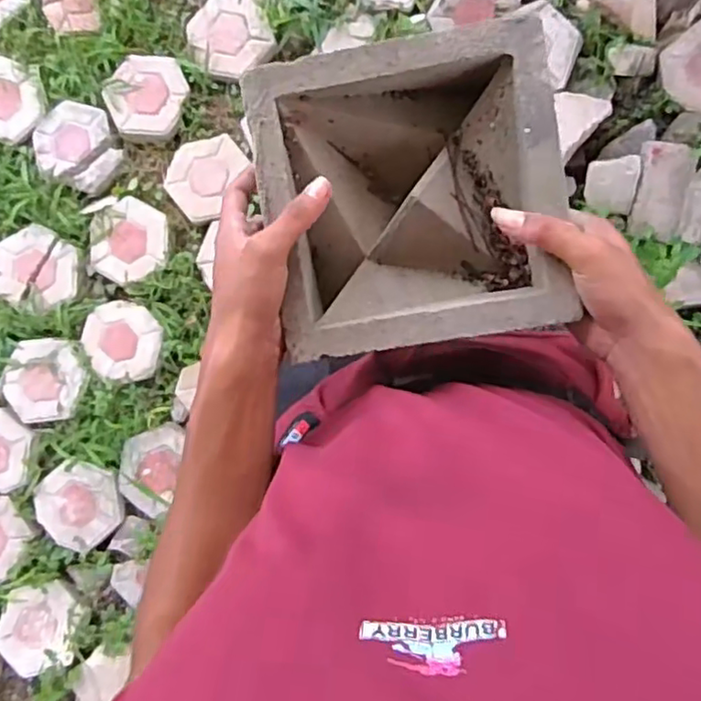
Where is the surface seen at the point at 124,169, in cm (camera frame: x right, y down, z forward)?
(-56.0, -44.9, 156.2)

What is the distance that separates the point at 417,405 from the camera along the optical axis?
0.411 meters

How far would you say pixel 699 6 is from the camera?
4.614ft

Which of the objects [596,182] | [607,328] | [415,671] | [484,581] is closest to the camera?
[415,671]

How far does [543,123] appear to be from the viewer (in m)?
0.410

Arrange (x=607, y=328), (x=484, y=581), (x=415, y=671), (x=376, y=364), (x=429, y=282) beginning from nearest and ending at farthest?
(x=415, y=671) < (x=484, y=581) < (x=607, y=328) < (x=429, y=282) < (x=376, y=364)

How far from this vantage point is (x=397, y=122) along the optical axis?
44.5 centimetres

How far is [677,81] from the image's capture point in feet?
4.721

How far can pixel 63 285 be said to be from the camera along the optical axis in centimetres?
155.6

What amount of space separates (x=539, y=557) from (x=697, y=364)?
221mm

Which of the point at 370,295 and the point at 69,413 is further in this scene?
the point at 69,413

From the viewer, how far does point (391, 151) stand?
456 mm

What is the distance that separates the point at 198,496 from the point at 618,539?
0.865 ft

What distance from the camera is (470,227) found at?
449 millimetres

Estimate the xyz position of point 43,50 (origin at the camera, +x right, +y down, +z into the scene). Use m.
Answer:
(-0.757, -0.740, 1.539)

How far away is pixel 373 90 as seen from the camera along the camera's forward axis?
44.1 cm

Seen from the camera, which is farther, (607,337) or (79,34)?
(79,34)

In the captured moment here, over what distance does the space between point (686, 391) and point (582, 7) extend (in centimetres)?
133.6

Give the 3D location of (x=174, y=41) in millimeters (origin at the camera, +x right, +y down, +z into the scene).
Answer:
(-433, -761, 1538)

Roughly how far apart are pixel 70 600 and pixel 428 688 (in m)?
1.572

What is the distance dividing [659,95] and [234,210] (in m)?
1.346

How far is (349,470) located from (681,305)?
4.080 ft

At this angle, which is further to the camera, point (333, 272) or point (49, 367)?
point (49, 367)
